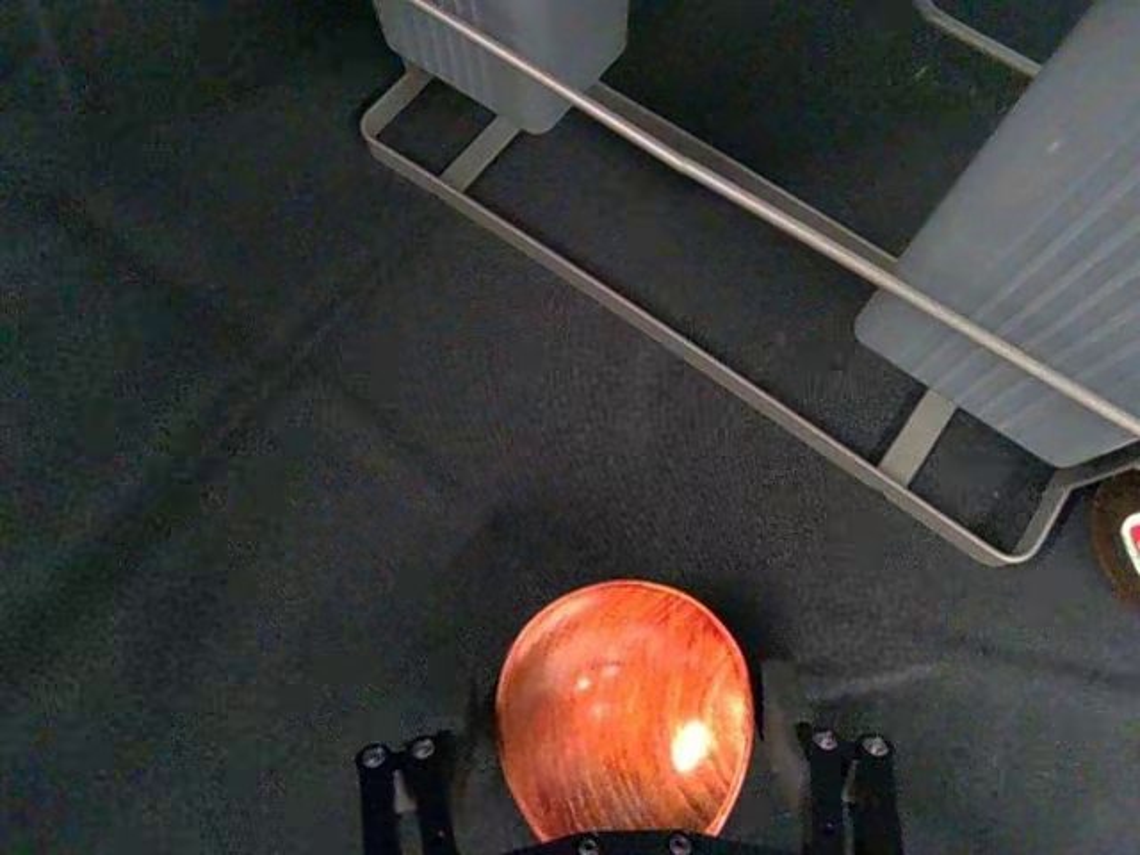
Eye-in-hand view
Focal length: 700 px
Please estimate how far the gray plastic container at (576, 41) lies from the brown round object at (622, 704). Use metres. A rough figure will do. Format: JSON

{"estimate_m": 0.16}

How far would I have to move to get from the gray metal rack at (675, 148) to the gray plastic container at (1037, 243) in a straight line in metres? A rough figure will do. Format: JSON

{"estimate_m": 0.14}

